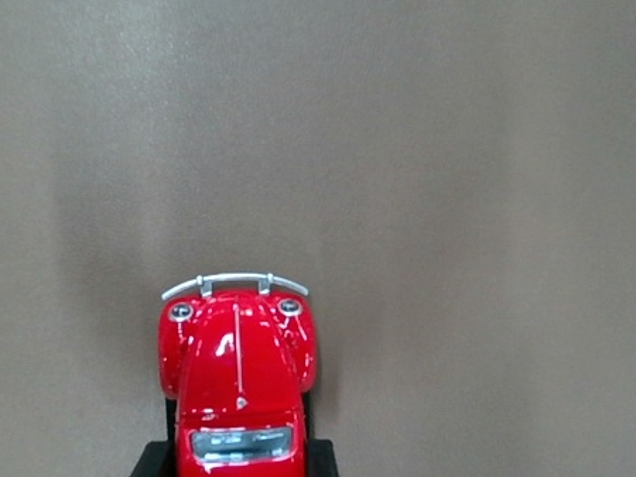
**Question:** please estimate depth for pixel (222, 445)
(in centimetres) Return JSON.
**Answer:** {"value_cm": 13.2}

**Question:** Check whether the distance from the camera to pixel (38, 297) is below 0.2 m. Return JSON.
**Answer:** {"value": true}

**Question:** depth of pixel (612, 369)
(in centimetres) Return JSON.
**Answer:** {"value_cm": 18.5}

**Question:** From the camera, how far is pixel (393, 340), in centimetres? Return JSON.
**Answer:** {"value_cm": 17.5}

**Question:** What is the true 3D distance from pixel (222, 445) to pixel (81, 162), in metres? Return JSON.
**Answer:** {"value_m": 0.093}

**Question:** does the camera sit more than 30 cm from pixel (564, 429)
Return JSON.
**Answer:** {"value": false}

